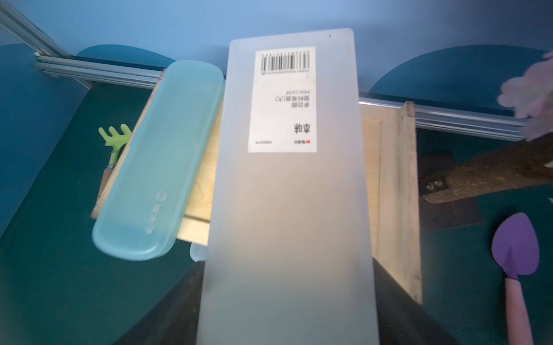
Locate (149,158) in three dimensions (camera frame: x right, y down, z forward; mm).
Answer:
(-138, -5, 211)

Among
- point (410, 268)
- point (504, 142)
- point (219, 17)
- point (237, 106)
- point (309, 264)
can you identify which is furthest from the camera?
point (504, 142)

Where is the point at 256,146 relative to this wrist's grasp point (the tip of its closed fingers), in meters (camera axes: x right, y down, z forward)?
(-0.010, -0.059, 0.001)

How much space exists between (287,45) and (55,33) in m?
0.65

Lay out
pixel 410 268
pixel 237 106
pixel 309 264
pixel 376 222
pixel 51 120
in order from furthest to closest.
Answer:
pixel 51 120, pixel 376 222, pixel 410 268, pixel 237 106, pixel 309 264

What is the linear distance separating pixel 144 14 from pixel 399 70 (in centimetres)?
48.3

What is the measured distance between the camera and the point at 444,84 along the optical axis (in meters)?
0.35

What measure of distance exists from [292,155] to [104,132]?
581 millimetres

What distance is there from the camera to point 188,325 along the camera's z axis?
2.89 inches

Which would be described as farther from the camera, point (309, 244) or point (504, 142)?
point (504, 142)

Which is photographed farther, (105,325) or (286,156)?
(105,325)

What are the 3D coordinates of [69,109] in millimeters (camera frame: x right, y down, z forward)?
(-564, -137, 526)

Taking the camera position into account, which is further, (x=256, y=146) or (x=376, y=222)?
(x=376, y=222)

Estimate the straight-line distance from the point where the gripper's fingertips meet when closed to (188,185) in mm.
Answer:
142

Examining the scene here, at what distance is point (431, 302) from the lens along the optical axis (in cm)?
34.3

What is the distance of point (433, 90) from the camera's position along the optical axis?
0.36m

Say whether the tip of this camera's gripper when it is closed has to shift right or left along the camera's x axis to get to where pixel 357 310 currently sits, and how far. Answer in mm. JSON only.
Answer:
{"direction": "right", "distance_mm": 31}

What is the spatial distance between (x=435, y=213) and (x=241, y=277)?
458 millimetres

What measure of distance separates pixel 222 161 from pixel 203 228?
0.422 feet

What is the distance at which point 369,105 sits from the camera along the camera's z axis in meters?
0.25

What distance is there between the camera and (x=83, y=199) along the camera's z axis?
0.45m

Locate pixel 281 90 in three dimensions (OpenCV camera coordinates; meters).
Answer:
(0.003, -0.036, 0.103)

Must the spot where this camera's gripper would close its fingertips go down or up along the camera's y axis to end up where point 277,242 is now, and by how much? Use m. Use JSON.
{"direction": "up", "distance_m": 0.019}

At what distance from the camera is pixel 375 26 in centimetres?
29.4

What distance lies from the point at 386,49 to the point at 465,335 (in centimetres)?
46.6

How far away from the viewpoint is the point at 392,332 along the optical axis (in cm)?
6.5

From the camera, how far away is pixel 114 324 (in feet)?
1.19
